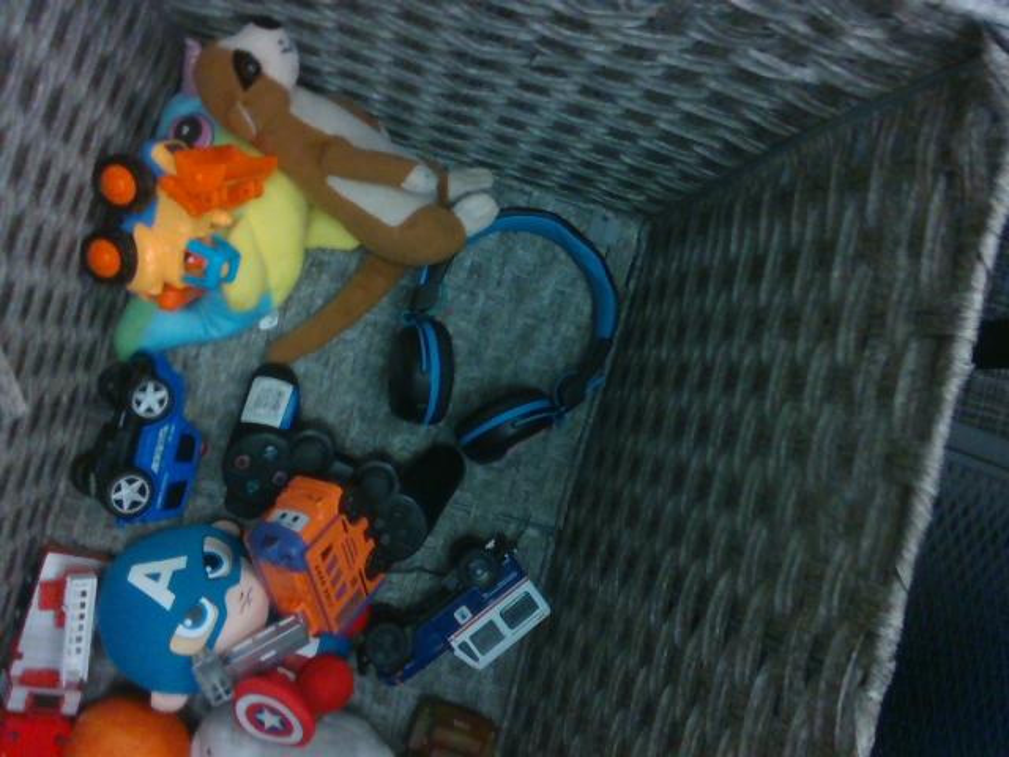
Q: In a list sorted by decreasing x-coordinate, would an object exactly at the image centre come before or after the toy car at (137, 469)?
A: Before.
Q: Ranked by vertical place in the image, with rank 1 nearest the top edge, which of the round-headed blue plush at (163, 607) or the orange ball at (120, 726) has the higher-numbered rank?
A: The orange ball.
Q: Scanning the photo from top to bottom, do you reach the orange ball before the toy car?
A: No.
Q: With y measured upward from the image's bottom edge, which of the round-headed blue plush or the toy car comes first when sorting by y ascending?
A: The round-headed blue plush.
